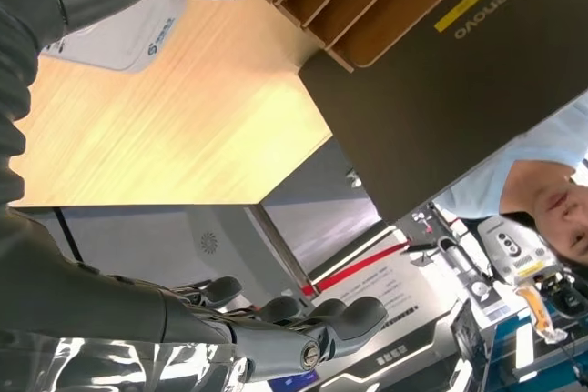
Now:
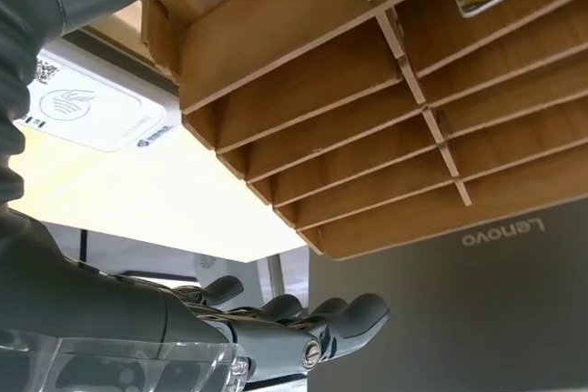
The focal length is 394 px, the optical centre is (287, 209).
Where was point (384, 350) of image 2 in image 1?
[432, 148]
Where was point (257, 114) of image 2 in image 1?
out of view
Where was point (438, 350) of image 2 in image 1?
[477, 121]
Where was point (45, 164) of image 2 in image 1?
[62, 124]
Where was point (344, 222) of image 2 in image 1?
[361, 30]
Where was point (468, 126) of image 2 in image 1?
out of view
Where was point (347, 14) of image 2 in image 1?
out of view
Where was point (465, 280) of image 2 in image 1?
[473, 61]
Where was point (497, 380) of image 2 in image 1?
[535, 112]
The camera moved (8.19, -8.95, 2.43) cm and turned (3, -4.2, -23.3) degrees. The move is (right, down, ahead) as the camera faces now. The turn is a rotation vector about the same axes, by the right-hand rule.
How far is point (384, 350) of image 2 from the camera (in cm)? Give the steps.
Match in image 1: (432, 148)
Lens distortion: small
Without the rotation = (432, 148) rotated by (-3, 4.2, 23.3) degrees = (473, 237)
Disparity in y = 237 - 350 = -113 px
Pixels from centre = 237 - 209 = 28 px
Depth = (focal length × move down - pixels from centre × move ahead) / disparity = (394 × (-8.95) - 28 × 2.43) / (-113) = (-3526.3 - 68.04) / (-113) = -3594.34 / (-113) = 31.8 cm
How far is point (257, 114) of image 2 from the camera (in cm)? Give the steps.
Match in image 1: out of view, so can't triangulate
Depth by eye ≈ 20.0 cm
